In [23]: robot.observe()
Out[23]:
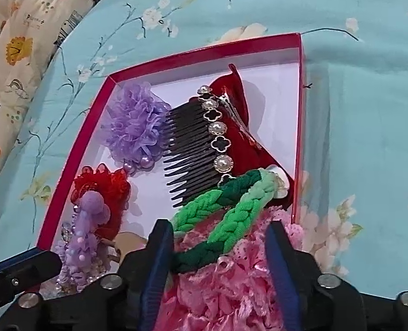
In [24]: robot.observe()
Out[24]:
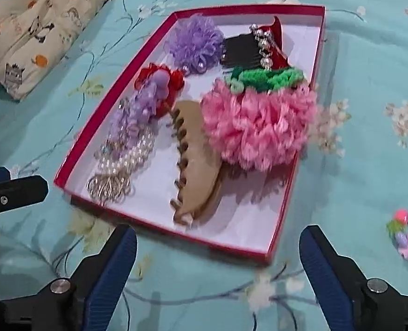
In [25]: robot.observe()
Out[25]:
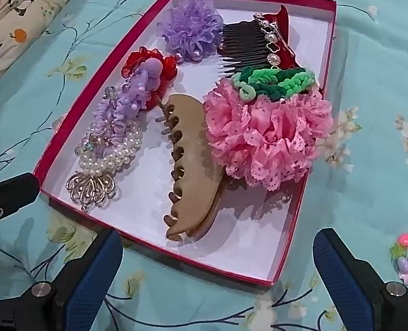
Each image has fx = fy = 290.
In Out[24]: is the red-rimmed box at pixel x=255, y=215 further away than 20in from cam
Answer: Nope.
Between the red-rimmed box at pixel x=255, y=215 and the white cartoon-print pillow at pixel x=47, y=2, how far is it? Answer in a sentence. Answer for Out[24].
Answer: That's roughly 23.1in.
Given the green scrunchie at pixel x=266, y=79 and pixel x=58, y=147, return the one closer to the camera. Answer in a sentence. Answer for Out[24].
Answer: The closer one is the green scrunchie at pixel x=266, y=79.
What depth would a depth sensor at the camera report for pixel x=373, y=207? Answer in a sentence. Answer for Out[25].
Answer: It's about 7.1in away.
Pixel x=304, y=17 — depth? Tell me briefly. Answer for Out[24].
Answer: Estimated at 11.7in.
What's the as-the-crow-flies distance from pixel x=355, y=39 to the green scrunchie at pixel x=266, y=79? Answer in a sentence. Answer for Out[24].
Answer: I'd say 6.4in.
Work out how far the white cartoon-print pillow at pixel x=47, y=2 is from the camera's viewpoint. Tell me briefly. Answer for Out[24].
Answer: Roughly 18.4in from the viewpoint.
